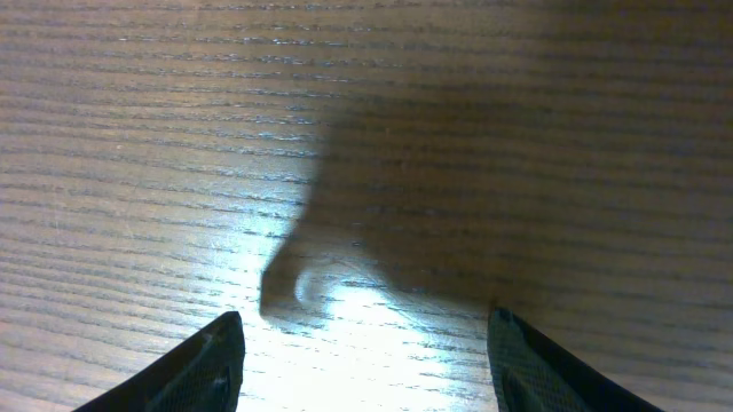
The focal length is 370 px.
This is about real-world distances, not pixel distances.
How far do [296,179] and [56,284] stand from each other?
0.087m

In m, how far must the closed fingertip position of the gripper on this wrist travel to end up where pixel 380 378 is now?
0.018

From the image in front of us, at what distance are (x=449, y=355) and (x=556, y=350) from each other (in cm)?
3.4

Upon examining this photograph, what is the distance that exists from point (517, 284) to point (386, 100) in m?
0.056

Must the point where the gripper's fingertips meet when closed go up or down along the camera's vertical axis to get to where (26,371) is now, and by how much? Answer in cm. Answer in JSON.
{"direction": "down", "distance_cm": 2.2}

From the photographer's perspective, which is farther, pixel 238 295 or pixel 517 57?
pixel 238 295

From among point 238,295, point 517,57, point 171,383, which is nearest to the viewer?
point 171,383

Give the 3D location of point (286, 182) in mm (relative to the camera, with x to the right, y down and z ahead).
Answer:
(-20, -6, 96)

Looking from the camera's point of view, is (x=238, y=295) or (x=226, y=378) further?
(x=238, y=295)

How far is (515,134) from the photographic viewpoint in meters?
0.085

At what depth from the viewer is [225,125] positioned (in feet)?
0.313

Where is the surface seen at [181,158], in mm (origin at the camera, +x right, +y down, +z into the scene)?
(-49, -12, 99)

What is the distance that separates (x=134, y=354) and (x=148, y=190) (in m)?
0.054

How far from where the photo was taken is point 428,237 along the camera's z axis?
93 millimetres

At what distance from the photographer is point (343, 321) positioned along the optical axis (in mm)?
102

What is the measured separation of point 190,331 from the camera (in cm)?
11.1

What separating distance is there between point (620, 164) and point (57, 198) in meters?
0.150

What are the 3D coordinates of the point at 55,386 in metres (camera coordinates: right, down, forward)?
(-0.104, 0.062, 0.125)

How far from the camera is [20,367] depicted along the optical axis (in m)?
0.125

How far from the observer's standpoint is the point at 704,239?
84 millimetres

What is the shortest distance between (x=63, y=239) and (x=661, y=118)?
16.1cm

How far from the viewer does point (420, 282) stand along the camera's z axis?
0.096 m

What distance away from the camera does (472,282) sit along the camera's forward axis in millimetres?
94

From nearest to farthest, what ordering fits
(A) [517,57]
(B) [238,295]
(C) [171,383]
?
(C) [171,383]
(A) [517,57]
(B) [238,295]

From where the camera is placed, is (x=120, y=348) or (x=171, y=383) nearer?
(x=171, y=383)

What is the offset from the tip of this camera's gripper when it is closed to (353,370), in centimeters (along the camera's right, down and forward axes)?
(-0.3, 1.2, 1.0)

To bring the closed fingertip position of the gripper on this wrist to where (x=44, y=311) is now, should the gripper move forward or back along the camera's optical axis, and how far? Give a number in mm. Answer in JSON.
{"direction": "forward", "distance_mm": 24}
